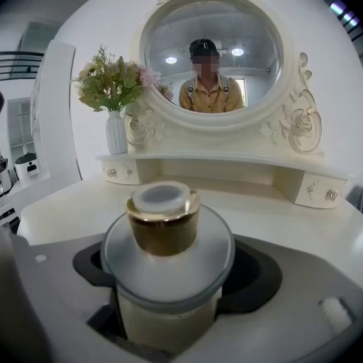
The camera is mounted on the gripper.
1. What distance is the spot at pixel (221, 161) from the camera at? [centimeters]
That's 29 centimetres.
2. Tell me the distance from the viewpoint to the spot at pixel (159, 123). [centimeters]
About 30 centimetres from the camera.
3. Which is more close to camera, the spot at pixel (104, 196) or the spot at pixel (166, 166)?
The spot at pixel (104, 196) is in front.
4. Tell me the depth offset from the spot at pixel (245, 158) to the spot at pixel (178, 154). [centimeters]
The gap is 4 centimetres.
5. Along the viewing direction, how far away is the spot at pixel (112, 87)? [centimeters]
It's 21 centimetres away.
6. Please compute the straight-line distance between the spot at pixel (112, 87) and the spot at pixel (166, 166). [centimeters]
I get 30 centimetres.
